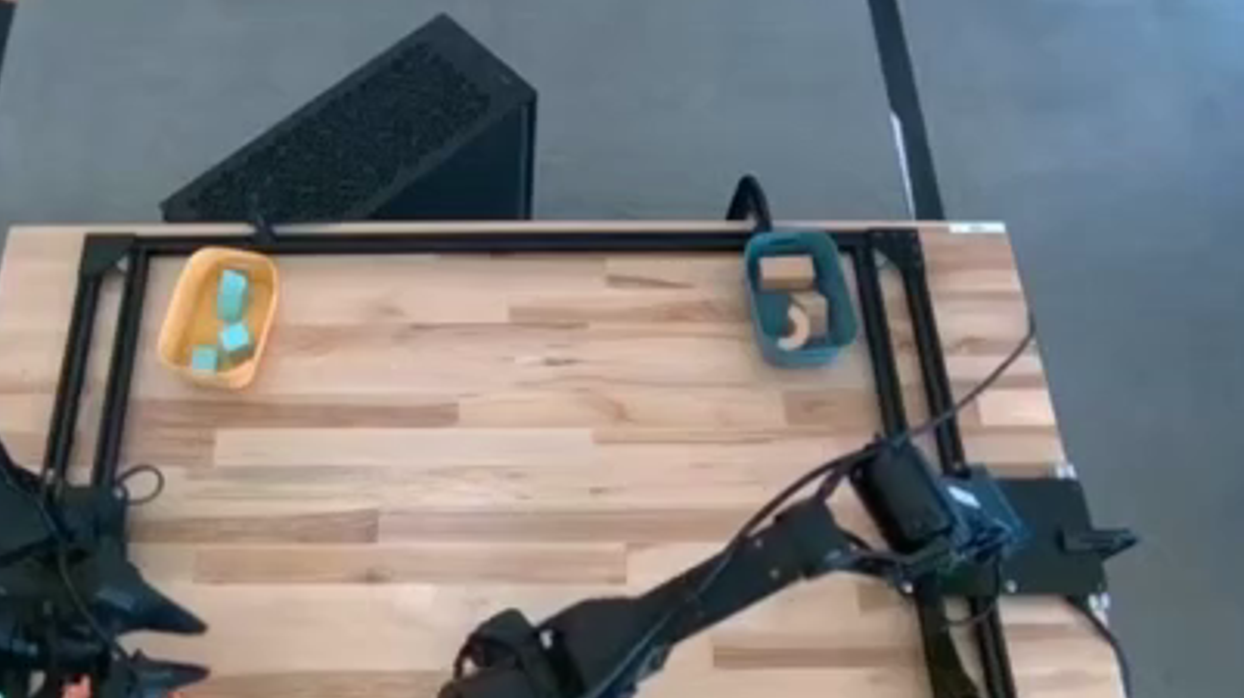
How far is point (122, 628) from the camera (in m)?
0.827
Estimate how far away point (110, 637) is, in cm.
77.3
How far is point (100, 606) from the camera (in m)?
0.728
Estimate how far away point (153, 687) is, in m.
0.789
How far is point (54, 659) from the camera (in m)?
0.746
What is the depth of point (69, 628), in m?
0.736
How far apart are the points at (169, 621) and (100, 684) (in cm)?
10.6
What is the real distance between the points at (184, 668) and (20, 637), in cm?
12.7
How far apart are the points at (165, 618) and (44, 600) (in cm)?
10.5
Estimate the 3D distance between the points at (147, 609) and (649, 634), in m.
0.412
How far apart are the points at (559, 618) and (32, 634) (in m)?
0.393
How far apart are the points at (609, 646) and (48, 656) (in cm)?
42.1
